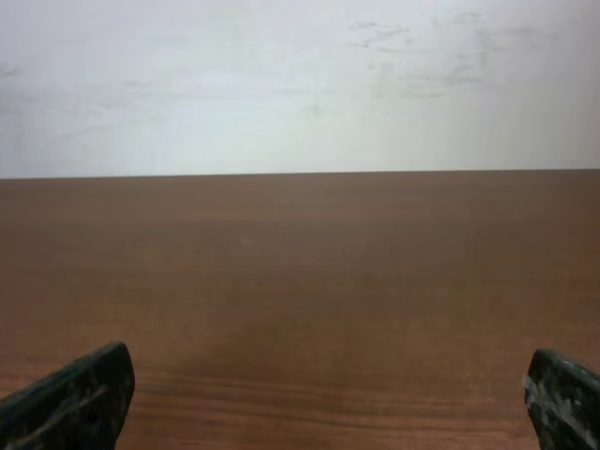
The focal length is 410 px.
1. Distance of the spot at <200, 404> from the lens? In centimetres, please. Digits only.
29.1
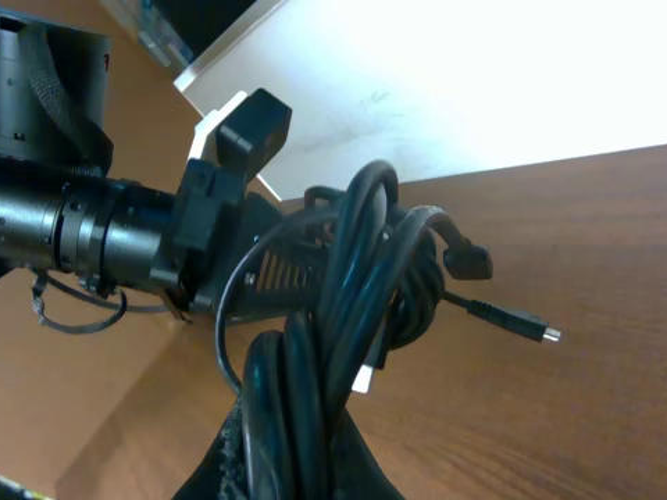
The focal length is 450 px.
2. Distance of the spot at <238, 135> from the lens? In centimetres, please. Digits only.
24.6
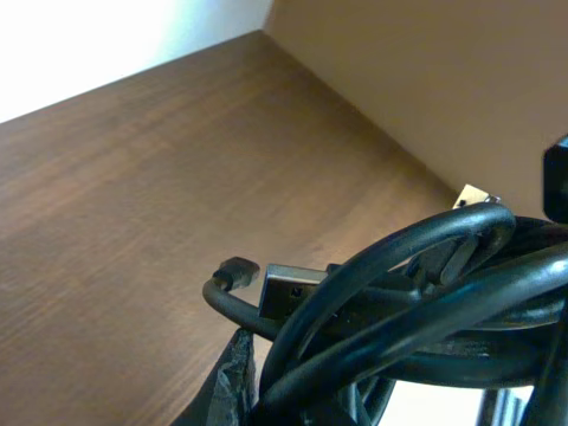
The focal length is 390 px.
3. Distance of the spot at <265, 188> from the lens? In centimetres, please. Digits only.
60.9
